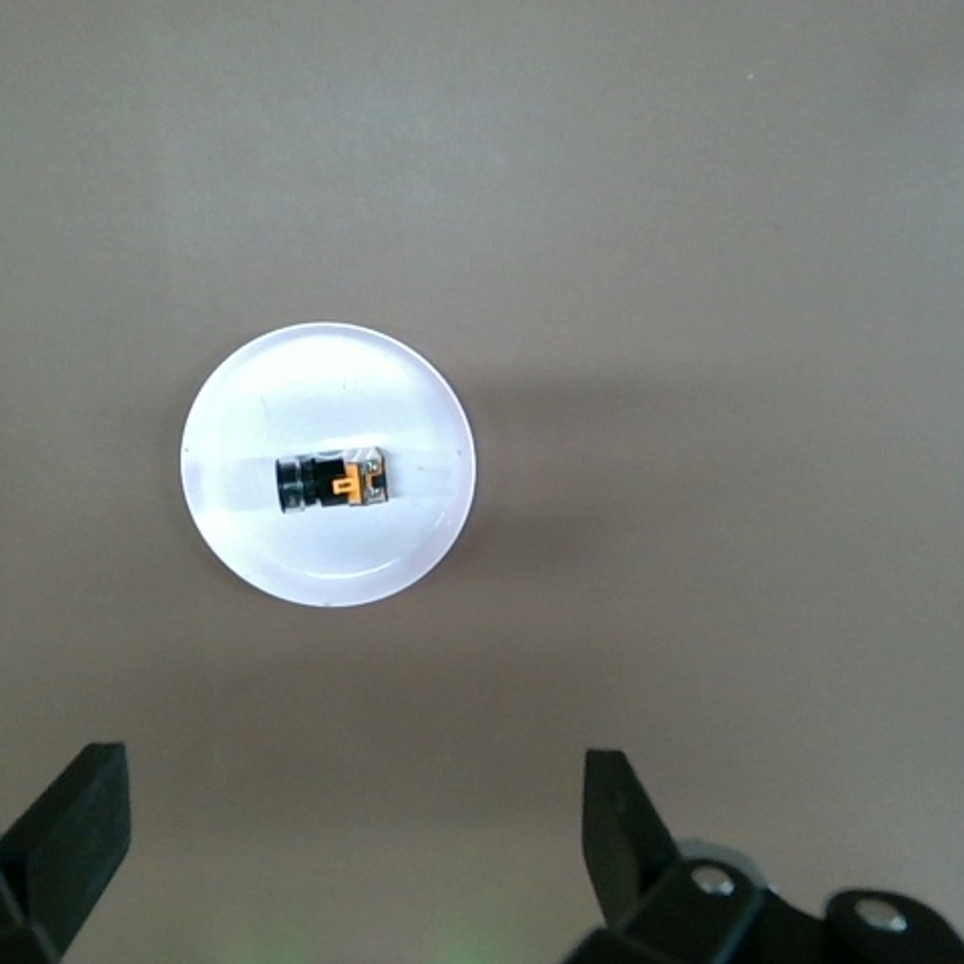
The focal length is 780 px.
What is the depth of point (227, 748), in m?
0.566
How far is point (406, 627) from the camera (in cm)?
54.2
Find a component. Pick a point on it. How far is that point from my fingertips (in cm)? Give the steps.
Where the fingertips would meet: at (363, 768), depth: about 16.4 cm
Component: at (350, 476), depth: about 47.8 cm
Forward = object depth - fingertip depth = 47.8 - 16.4 = 31.4 cm
Right of the fingertips: about -2.8 cm
Down from the fingertips: about -6.5 cm
Straight-line distance = sqrt(forward^2 + right^2 + down^2) = sqrt(31.4^2 + (-2.8)^2 + (-6.5)^2) = 32.2 cm
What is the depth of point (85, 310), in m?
0.481
